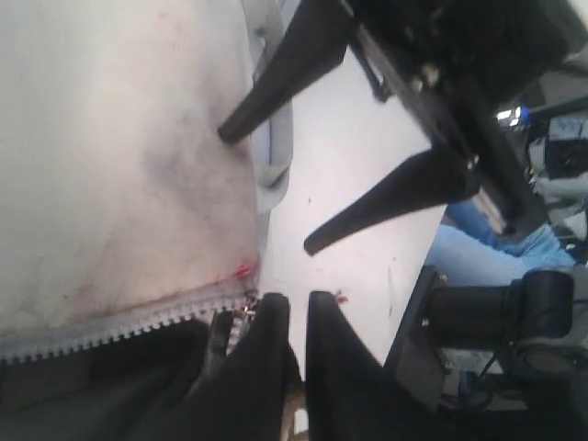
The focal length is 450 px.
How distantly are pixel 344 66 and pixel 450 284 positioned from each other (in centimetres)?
31.6

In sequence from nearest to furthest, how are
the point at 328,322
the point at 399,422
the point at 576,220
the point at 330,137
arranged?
the point at 399,422 < the point at 328,322 < the point at 330,137 < the point at 576,220

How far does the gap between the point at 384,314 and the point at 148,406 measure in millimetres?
302

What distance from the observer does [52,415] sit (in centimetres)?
22.2

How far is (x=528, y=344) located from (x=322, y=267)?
0.761 ft

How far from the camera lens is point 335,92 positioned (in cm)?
49.8

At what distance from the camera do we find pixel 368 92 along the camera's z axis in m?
0.552

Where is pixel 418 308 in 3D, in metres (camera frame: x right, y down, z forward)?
(0.149, 0.128, 0.537)

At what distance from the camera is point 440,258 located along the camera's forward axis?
2.047 ft

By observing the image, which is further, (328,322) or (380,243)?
(380,243)

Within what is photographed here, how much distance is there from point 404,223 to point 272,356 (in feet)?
1.639

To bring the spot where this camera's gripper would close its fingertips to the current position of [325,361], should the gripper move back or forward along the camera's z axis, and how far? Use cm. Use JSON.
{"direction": "back", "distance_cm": 3.6}

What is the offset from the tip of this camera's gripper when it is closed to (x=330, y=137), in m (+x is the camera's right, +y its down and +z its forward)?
(0.038, -0.098, 0.355)

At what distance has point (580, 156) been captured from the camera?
357.9cm

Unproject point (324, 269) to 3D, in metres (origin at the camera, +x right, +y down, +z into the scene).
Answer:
(0.031, 0.066, 0.429)

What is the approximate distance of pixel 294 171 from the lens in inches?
16.54

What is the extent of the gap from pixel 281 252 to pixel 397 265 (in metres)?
0.198

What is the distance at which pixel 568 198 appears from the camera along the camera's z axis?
3.559 meters

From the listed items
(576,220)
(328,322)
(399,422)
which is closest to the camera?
(399,422)

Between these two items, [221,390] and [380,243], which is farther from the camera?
[380,243]

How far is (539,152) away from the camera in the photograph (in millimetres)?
3764

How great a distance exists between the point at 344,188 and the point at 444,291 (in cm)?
19.3

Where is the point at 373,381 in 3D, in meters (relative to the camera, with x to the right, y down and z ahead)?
(0.014, 0.031, 0.077)

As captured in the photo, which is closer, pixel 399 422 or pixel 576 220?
pixel 399 422

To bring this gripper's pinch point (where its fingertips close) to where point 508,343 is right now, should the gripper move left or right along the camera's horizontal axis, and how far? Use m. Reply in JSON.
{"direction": "right", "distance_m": 0.228}

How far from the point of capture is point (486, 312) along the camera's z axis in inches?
19.72

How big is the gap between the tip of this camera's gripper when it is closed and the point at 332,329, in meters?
0.027
